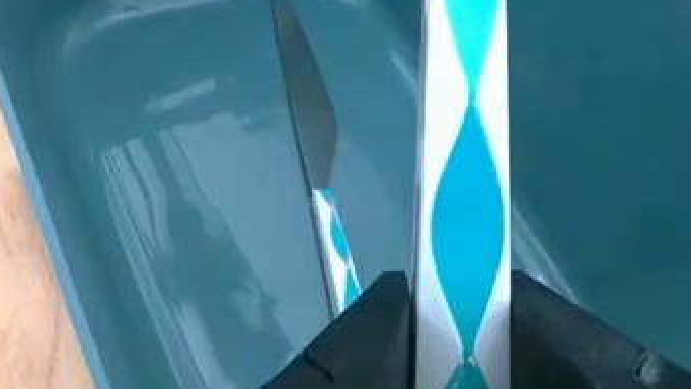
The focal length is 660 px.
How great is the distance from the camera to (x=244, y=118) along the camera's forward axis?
0.863ft

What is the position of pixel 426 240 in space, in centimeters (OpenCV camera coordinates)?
(1.1, 0.6, 9.0)

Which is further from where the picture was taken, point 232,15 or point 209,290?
point 232,15

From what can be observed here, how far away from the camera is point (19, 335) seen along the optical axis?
21.0cm

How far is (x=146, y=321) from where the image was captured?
21.3cm

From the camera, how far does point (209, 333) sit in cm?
21.7

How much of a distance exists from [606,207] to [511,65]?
0.066m

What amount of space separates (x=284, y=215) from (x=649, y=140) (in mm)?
128

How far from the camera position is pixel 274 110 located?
10.54 inches

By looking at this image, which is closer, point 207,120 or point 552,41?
point 552,41

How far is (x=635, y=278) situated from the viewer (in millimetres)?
221

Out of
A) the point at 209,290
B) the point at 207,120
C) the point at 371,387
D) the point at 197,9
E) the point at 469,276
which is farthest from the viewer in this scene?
the point at 197,9

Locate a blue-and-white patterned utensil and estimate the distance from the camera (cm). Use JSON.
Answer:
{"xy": [467, 120], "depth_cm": 9.1}

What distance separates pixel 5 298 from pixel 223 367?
0.240 feet

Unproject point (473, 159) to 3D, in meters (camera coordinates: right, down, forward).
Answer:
(0.018, -0.005, 0.091)

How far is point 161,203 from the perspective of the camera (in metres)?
0.238

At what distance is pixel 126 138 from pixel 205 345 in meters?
0.086

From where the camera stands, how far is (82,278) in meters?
0.162
